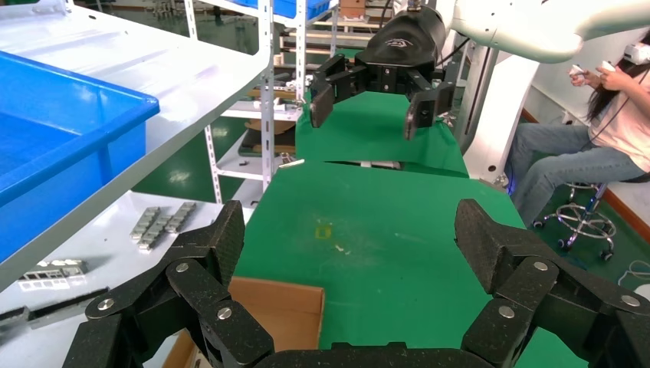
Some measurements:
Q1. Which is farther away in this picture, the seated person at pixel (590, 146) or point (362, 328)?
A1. The seated person at pixel (590, 146)

